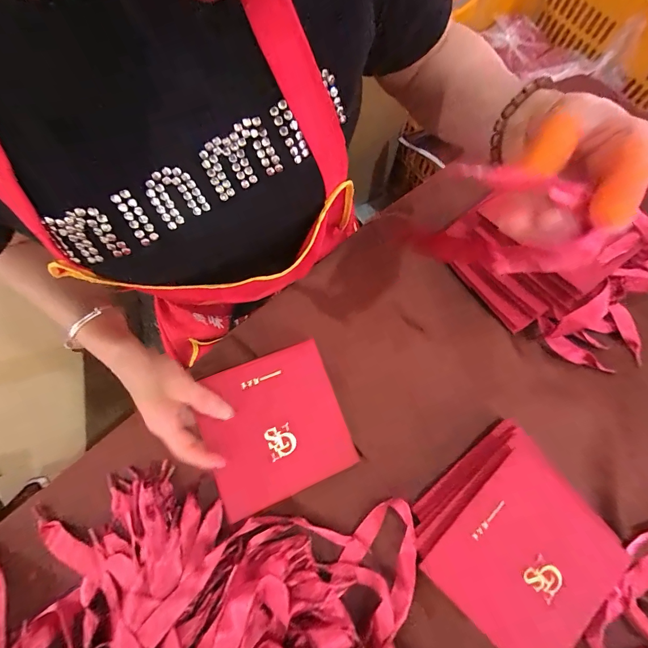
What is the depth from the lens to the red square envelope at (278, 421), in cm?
34.8
